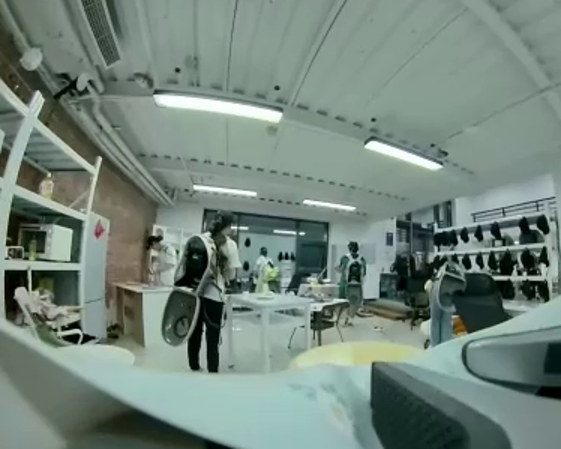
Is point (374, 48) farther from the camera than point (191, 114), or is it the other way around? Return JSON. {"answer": "point (191, 114)"}
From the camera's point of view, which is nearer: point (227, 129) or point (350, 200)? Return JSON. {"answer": "point (227, 129)"}
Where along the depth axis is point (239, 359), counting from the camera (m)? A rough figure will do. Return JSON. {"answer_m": 2.5}
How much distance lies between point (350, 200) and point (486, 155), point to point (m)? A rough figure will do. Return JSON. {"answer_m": 2.8}
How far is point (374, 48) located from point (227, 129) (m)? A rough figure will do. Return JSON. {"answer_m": 2.2}
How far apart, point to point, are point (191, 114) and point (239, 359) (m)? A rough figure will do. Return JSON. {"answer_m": 3.1}
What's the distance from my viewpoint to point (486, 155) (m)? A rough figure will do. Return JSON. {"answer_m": 2.5}
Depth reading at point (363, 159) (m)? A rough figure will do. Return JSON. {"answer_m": 3.5}
